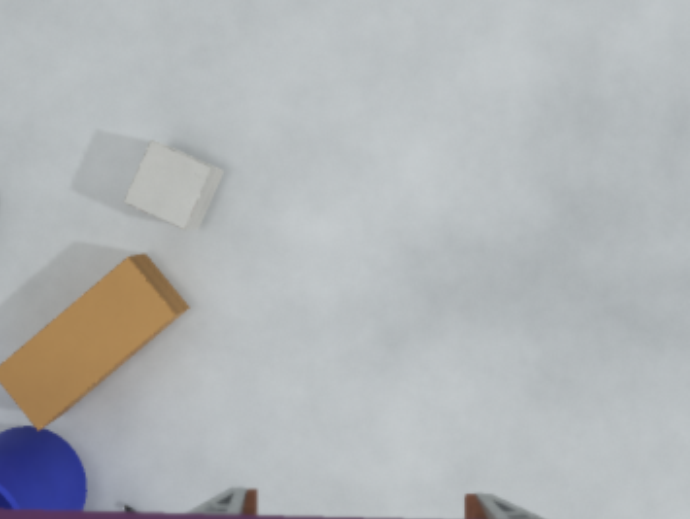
<question>Depth to the mug @ (0, 463), please.
A) 25.5 in B) 16.0 in</question>
<answer>B) 16.0 in</answer>
<question>Measure how far the cube @ (173, 185) and the block @ (90, 339) are from each other.
A) 3.7 in B) 1.9 in C) 1.0 in D) 7.2 in</question>
<answer>A) 3.7 in</answer>
<question>Tell me the distance from the camera to the block @ (90, 339).
A) 32.4 in B) 62.2 in C) 16.9 in D) 119.2 in</question>
<answer>C) 16.9 in</answer>
<question>Give me the depth of the spot at pixel (61, 102).
A) 18.1 in B) 39.1 in C) 84.7 in D) 8.3 in</question>
<answer>A) 18.1 in</answer>
<question>For the log: distance between the spot at pixel (591, 84) and the mug @ (0, 463)?
A) 14.6 in B) 26.5 in</question>
<answer>A) 14.6 in</answer>
<question>camera to the cube @ (173, 185) distance pls
A) 16.7 in B) 9.3 in</question>
<answer>A) 16.7 in</answer>
<question>Can you measure the spot at pixel (479, 115) to the spot at pixel (61, 102)?
A) 19.6 in B) 9.5 in</question>
<answer>B) 9.5 in</answer>
<question>distance camera the spot at pixel (566, 442)
A) 18.2 in B) 9.9 in</question>
<answer>A) 18.2 in</answer>
